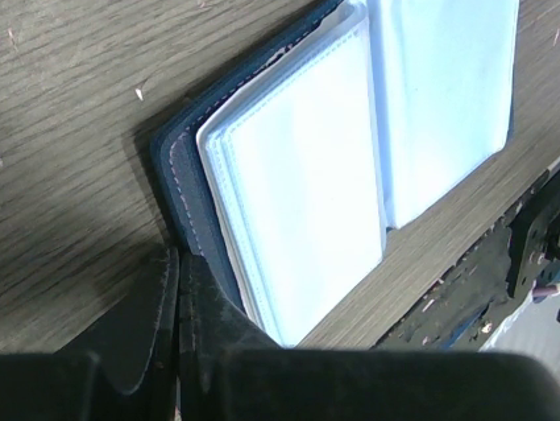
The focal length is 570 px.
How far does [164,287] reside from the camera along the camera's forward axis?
0.113 meters

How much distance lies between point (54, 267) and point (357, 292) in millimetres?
149

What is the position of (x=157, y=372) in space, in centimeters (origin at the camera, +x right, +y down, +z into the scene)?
(-1.6, 2.2, 7.5)

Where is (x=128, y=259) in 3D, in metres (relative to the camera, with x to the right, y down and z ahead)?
(-0.038, 0.012, 0.139)

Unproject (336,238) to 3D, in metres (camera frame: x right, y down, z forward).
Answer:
(0.017, 0.009, 0.187)

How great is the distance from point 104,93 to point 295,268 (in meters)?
0.084

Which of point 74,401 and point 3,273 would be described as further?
point 3,273

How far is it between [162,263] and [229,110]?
0.040 m

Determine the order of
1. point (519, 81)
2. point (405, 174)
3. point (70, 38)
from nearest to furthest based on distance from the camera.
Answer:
1. point (70, 38)
2. point (405, 174)
3. point (519, 81)

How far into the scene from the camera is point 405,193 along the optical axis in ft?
0.697

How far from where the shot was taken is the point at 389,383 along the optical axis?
0.115ft

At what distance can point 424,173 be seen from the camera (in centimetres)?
21.7

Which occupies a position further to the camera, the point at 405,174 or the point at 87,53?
the point at 405,174

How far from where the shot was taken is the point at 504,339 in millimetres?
456

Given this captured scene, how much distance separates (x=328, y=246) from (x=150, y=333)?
0.338 feet

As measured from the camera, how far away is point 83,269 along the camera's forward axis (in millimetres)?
129

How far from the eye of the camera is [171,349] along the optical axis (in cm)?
9.1

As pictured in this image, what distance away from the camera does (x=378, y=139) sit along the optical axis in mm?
189

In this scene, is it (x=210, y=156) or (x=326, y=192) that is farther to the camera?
(x=326, y=192)

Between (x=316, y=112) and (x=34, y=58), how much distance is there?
0.265ft

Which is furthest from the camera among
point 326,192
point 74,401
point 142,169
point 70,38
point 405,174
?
point 405,174

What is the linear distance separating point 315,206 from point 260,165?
0.031 meters

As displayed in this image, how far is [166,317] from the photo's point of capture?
0.097 m
